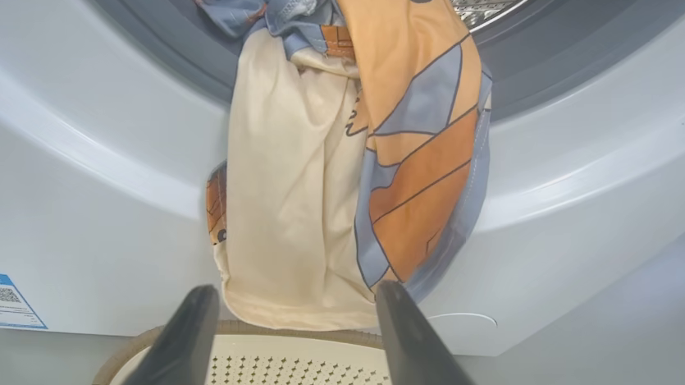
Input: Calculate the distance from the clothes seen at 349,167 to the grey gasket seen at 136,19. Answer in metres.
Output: about 0.123 metres
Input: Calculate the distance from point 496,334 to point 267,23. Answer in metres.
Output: about 0.389 metres
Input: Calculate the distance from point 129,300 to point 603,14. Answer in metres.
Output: about 0.372 metres
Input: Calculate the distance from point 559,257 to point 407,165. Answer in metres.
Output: about 0.182 metres
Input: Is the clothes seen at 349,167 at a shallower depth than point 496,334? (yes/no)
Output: yes
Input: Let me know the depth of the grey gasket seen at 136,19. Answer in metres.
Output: about 0.181 metres
